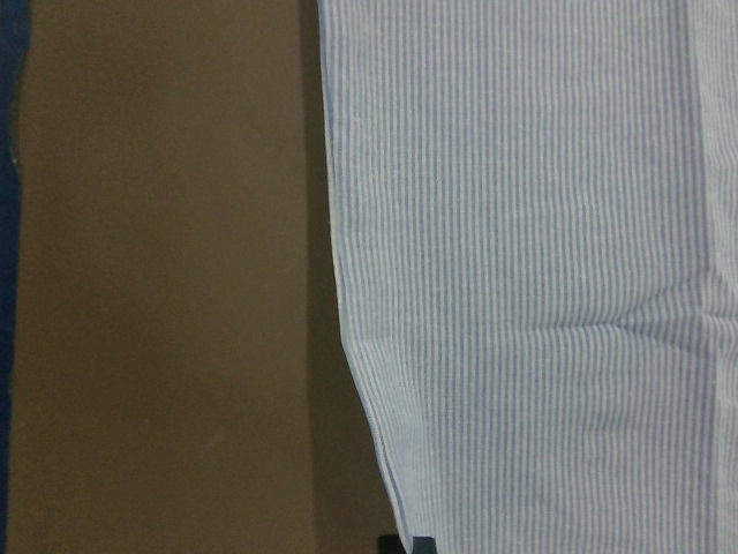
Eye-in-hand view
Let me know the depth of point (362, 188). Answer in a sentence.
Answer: The estimated depth of point (362, 188) from the camera is 7.1 inches.
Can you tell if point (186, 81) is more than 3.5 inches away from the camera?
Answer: Yep
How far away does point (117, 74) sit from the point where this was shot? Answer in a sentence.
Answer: Point (117, 74) appears at a camera distance of 6.9 inches.
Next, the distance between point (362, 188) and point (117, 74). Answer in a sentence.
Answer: The distance from point (362, 188) to point (117, 74) is 3.5 inches.
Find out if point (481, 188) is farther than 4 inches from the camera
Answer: Yep
